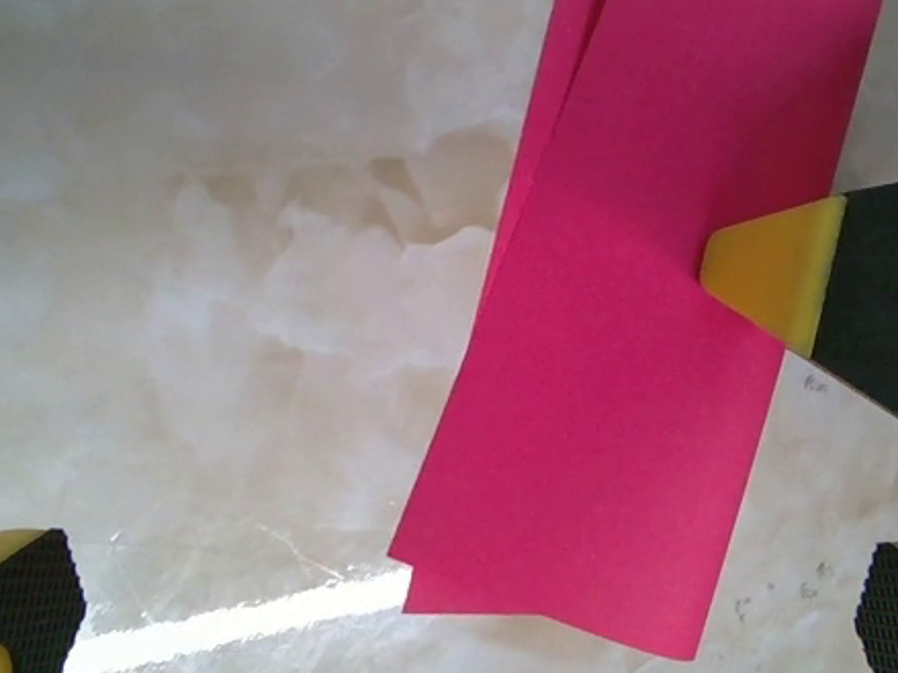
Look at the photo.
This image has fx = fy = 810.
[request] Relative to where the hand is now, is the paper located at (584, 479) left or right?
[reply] right
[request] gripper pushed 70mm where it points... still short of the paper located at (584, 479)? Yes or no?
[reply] yes
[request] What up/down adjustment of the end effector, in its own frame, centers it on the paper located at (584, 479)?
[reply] down by 63mm
